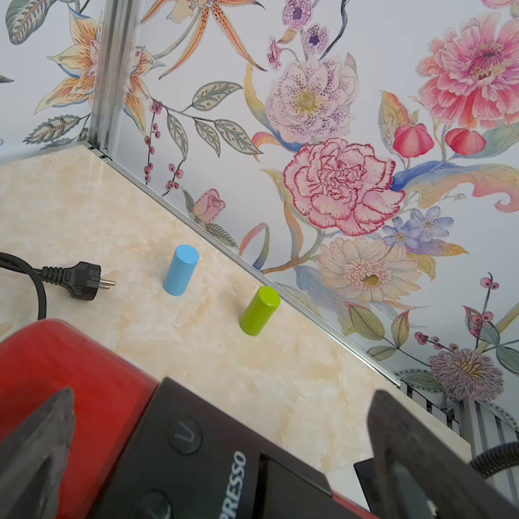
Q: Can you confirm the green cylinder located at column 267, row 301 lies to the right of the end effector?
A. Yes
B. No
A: A.
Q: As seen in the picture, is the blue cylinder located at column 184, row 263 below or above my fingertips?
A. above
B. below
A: A.
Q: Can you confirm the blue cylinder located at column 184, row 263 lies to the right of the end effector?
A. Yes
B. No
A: B.
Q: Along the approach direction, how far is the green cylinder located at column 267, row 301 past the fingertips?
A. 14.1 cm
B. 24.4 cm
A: B.
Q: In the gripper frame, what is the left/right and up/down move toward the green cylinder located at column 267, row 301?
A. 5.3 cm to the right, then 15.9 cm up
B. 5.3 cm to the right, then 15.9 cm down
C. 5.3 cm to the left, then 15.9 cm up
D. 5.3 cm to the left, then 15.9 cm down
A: B.
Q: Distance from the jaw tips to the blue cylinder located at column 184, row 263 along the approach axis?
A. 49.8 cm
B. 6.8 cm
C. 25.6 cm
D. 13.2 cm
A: C.
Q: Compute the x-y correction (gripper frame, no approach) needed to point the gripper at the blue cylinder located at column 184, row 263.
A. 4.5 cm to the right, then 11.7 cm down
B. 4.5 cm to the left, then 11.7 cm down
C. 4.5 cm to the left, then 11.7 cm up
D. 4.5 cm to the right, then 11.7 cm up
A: B.
